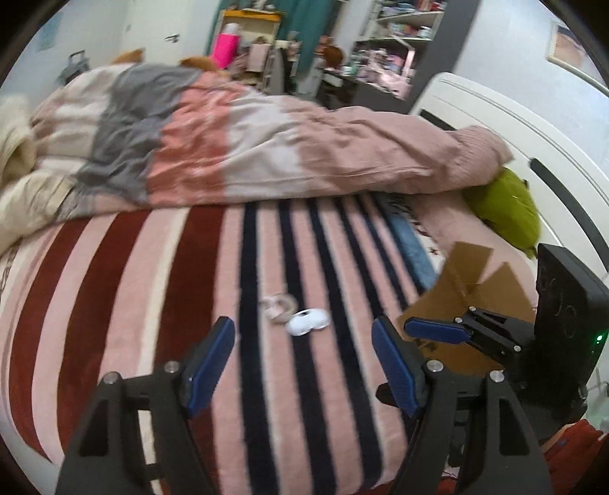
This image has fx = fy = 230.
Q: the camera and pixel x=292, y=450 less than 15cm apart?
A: No
